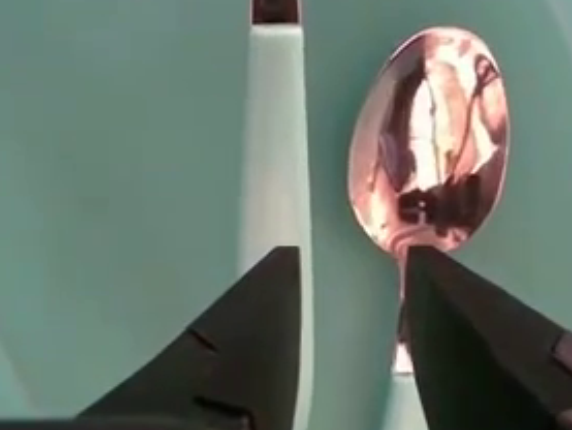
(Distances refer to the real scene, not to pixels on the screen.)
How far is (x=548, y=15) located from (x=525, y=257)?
0.202ft

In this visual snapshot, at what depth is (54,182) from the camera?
0.173m

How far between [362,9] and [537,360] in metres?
0.117

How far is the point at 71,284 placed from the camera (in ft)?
0.578

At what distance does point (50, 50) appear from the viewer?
168 mm

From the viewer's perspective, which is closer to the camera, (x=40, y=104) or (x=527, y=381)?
(x=527, y=381)

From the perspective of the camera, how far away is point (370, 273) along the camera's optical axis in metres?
0.170

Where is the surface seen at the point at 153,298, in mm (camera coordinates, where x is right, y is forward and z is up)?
(-34, 176, -21)

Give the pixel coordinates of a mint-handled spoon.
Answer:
(422, 172)

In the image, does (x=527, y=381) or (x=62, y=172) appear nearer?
(x=527, y=381)

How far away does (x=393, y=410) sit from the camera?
17.2 centimetres

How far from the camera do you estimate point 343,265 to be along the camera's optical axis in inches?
6.67

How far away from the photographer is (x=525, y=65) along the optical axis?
0.548 ft

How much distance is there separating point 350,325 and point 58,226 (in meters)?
0.078

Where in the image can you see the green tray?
(1, 110)

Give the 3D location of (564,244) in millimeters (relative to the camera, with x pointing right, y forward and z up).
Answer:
(72, 173, -8)

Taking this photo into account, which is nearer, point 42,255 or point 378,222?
point 378,222

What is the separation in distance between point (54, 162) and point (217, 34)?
0.052 m

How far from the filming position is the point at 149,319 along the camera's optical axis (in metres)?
0.177
